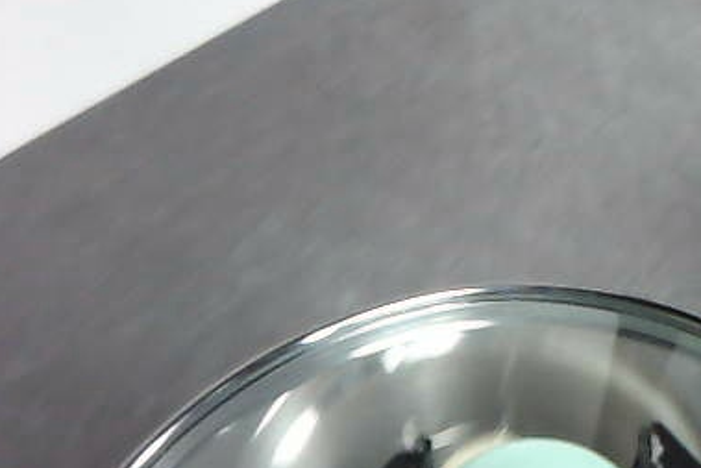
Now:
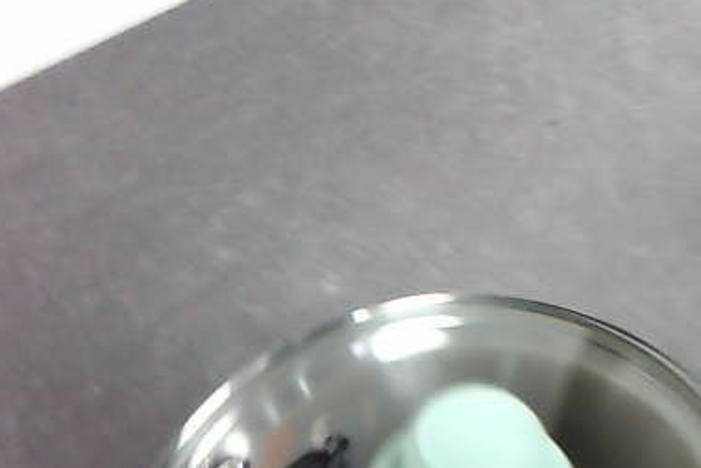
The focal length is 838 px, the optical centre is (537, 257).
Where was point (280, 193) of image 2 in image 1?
[297, 218]
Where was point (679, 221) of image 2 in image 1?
[655, 225]
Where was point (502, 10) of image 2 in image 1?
[486, 41]
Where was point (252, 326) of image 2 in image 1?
[282, 337]
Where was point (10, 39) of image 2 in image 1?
[42, 92]
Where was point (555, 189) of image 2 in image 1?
[543, 202]
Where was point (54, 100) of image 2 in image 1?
[86, 145]
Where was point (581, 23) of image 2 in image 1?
[559, 49]
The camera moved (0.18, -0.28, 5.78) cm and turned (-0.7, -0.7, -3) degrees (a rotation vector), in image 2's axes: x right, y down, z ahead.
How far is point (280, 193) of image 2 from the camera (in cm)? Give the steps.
In image 1: (297, 218)
Lens distortion: small
Corrected for the turn = (297, 218) rotated by (0.7, 0.7, 3) degrees = (310, 196)
Parallax in x = 310 - 280 = 30 px
Pixels from centre = 310 - 537 = -227 px
Depth = (focal length × move right - pixels from centre × move ahead) / parallax = (838 × 0.18 - (-227) × 5.78) / 30 = (150.84 - (-1312.06)) / 30 = 1462.9 / 30 = 48.8 cm
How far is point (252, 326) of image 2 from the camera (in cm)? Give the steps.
In image 1: (282, 337)
Lens distortion: small
Corrected for the turn = (282, 337) rotated by (0.7, 0.7, 3) degrees = (290, 313)
Parallax in x = 290 - 252 = 38 px
Pixels from centre = 290 - 537 = -247 px
Depth = (focal length × move right - pixels from centre × move ahead) / parallax = (838 × 0.18 - (-247) × 5.78) / 38 = (150.84 - (-1427.66)) / 38 = 1578.5 / 38 = 41.5 cm
